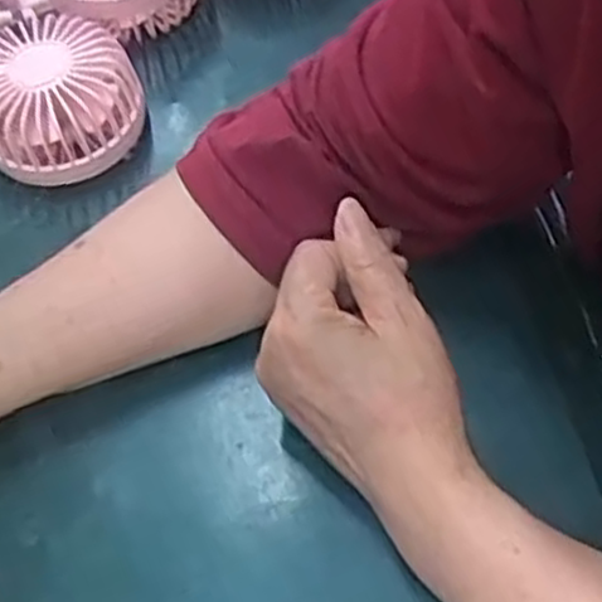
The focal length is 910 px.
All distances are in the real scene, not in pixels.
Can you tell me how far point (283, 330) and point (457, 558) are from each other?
108 millimetres

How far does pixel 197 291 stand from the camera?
39.9 centimetres

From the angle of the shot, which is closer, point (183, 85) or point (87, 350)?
point (87, 350)

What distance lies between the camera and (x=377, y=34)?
376 mm

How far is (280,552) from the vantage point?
1.263ft

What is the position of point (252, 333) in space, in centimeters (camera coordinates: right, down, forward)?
(-2.3, 1.6, 42.6)

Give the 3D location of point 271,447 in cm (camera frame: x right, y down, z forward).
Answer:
(-1.3, 6.7, 40.5)

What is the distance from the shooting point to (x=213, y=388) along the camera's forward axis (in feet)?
1.37

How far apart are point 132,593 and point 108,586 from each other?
0.01m

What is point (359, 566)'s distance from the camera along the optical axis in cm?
38.3

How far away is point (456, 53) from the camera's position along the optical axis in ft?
1.08

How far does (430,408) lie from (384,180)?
10.2cm

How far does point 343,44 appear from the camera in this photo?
0.39 metres

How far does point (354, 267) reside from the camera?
14.63 inches

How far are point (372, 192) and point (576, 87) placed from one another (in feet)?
0.36

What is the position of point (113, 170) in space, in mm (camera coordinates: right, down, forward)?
(-98, -68, 485)

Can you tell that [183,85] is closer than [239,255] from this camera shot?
No

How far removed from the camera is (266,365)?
1.204 ft

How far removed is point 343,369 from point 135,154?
0.20 meters

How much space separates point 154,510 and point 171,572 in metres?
0.03
